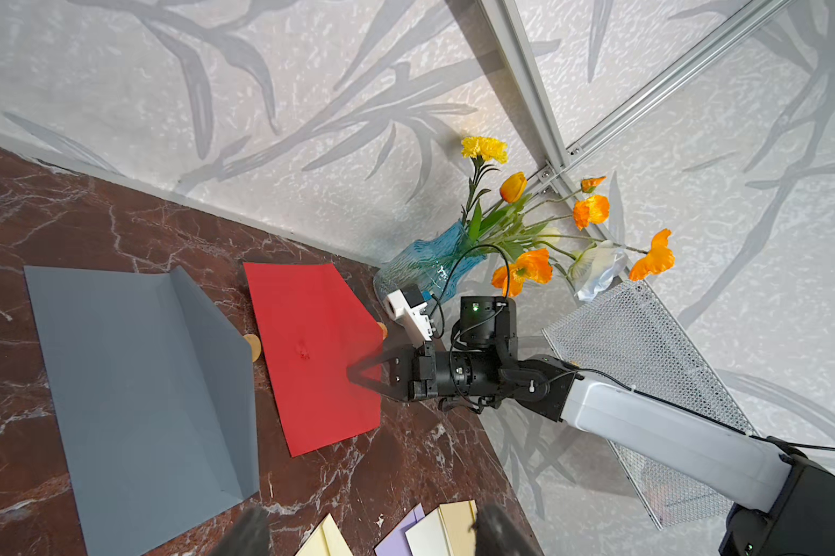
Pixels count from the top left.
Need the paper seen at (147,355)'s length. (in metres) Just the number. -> 0.219
